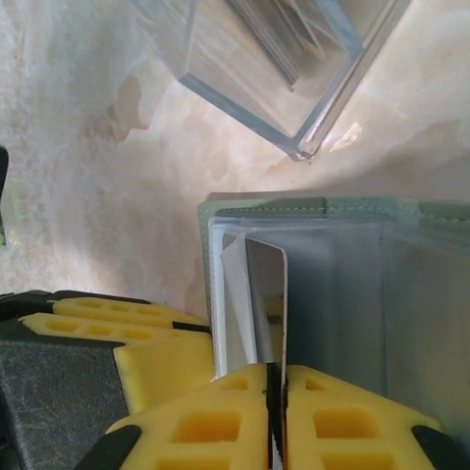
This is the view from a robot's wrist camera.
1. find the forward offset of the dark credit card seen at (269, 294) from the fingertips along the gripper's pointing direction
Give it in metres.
0.018m.
